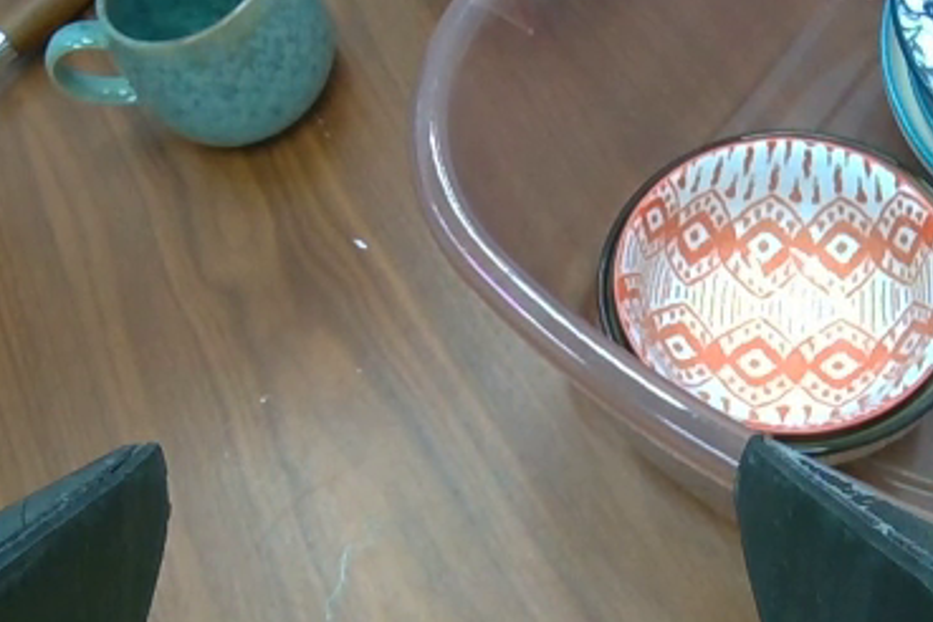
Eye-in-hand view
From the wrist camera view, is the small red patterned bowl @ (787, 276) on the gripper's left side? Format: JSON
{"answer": false}
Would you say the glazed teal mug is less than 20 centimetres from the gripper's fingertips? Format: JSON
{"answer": false}
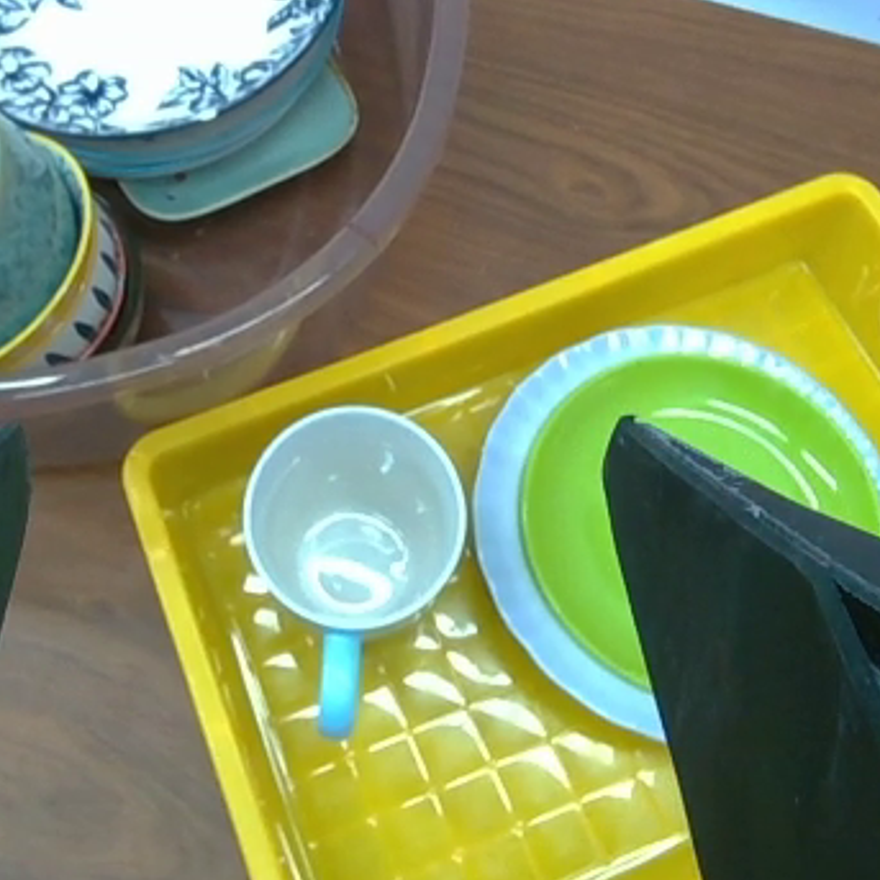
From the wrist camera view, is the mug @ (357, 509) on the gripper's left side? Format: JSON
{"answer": false}
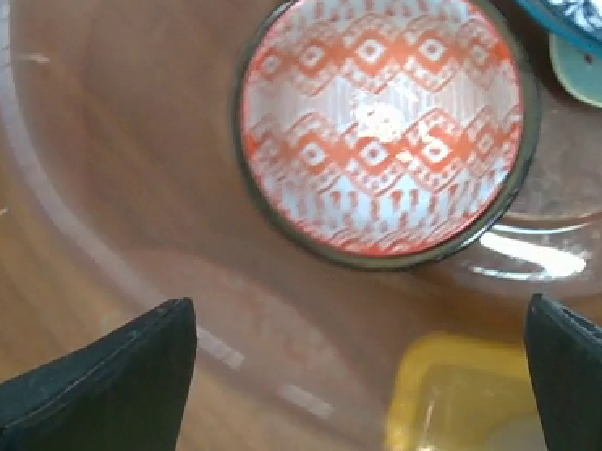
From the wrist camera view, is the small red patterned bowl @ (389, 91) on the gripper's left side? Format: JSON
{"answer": false}
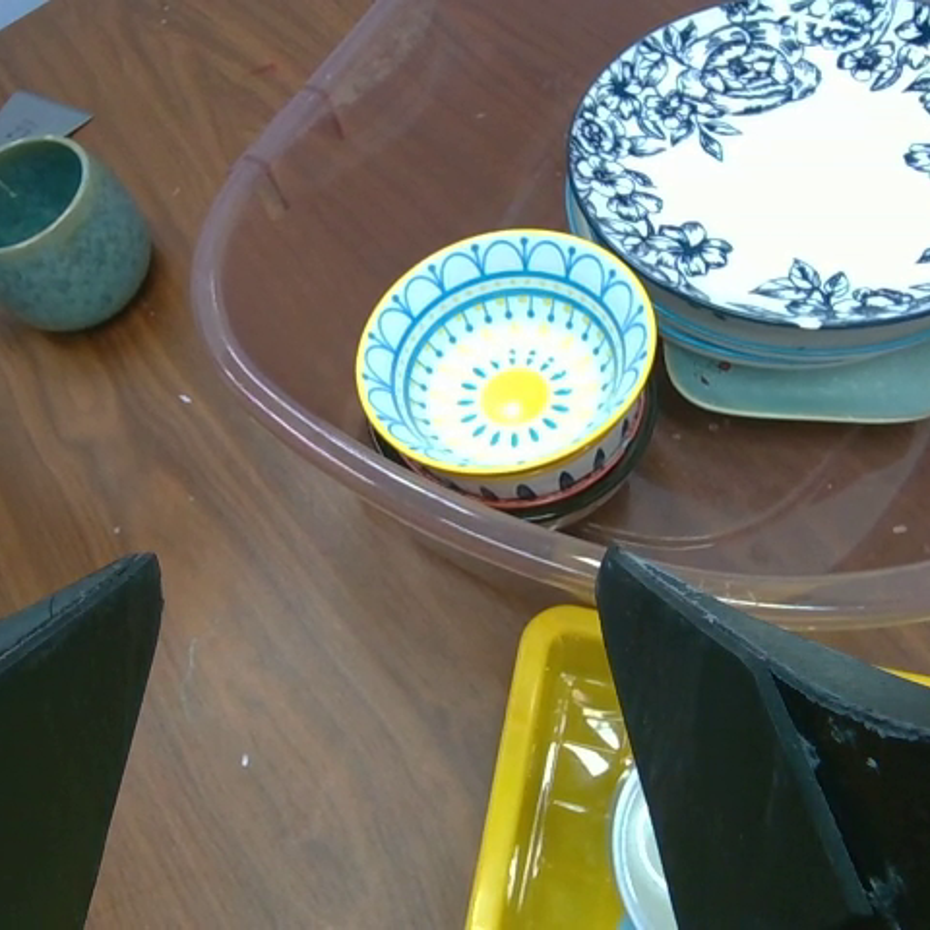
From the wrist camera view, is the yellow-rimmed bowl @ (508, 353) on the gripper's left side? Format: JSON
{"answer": false}
